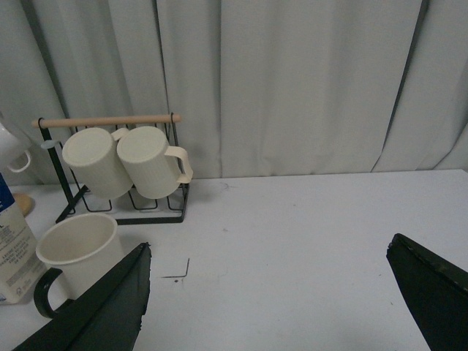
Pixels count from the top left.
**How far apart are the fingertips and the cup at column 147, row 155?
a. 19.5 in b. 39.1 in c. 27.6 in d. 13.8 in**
d.

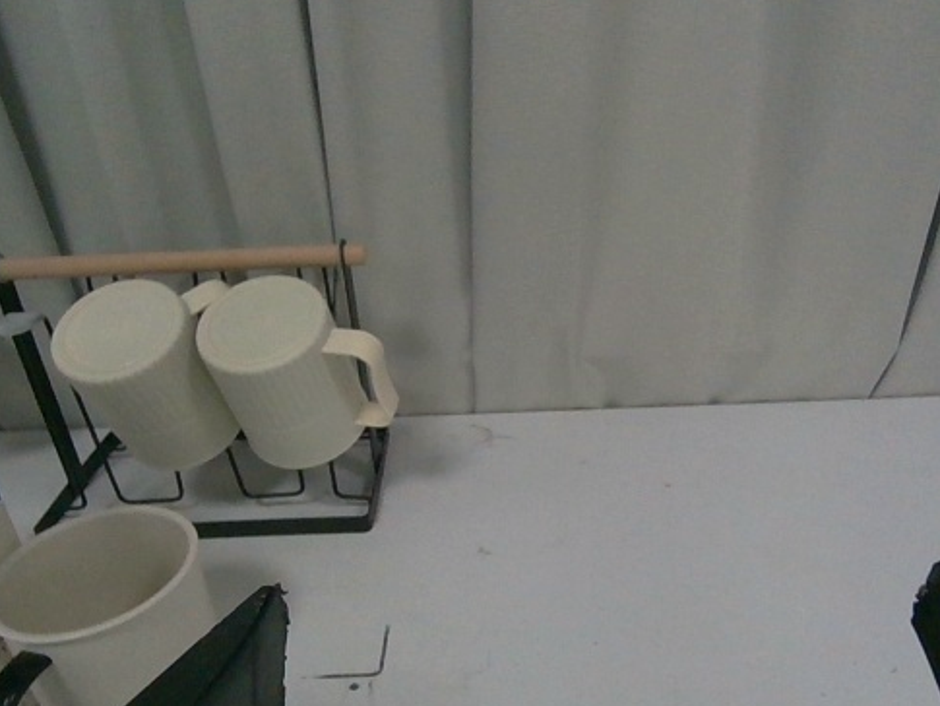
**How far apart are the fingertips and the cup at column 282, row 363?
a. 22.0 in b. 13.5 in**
b.

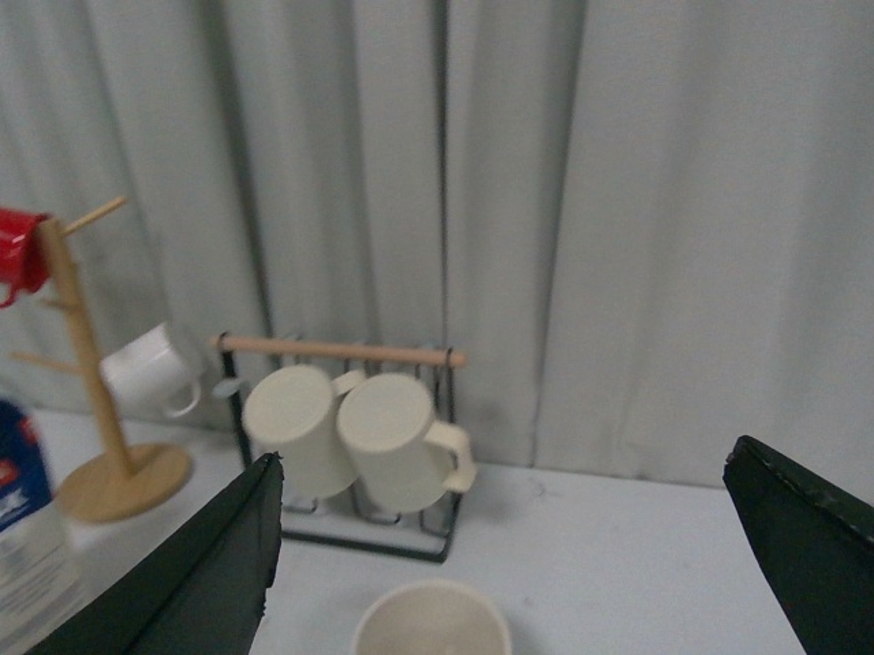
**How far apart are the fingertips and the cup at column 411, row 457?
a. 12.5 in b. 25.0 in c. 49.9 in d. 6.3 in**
a.

